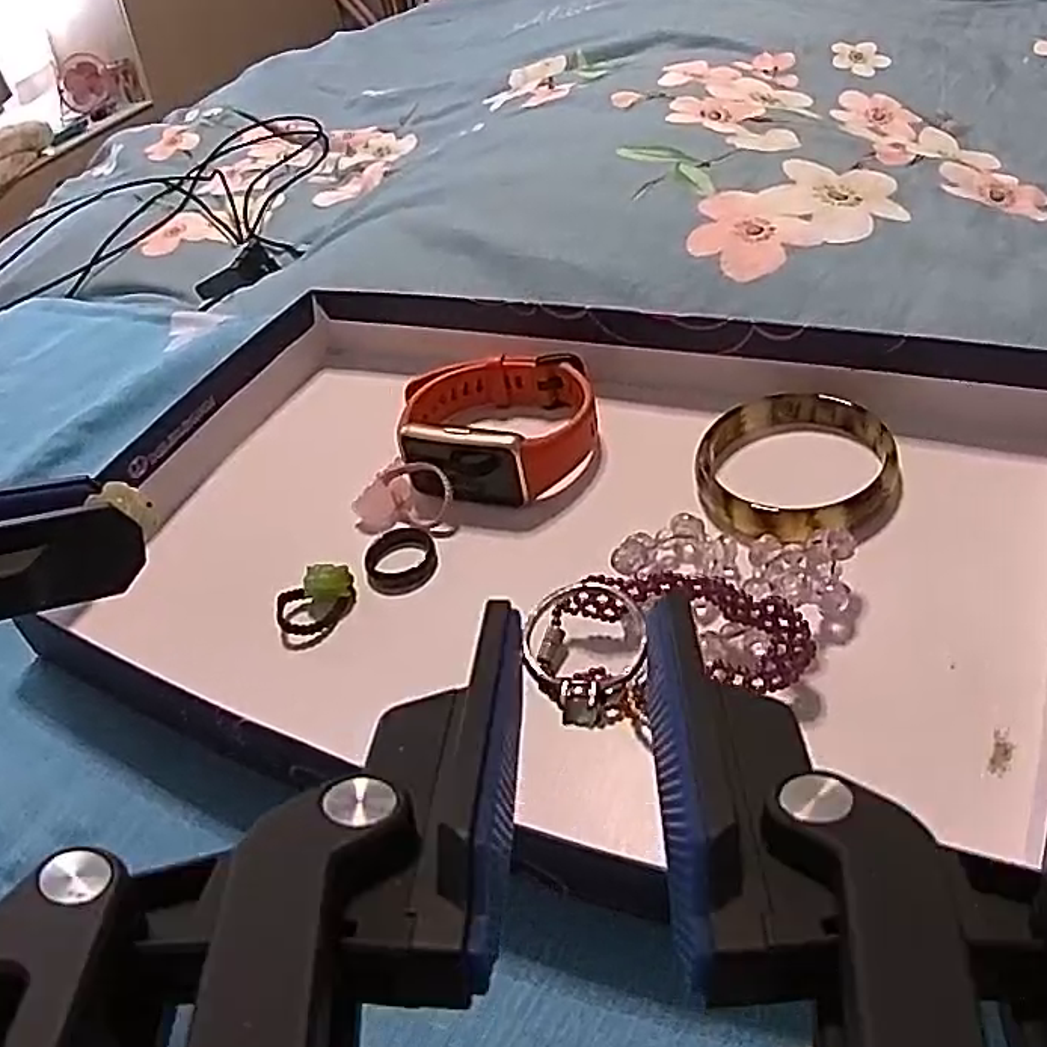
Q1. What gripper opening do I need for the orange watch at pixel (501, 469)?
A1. Roughly 0.064 m

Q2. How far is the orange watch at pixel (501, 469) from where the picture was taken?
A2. Roughly 0.281 m

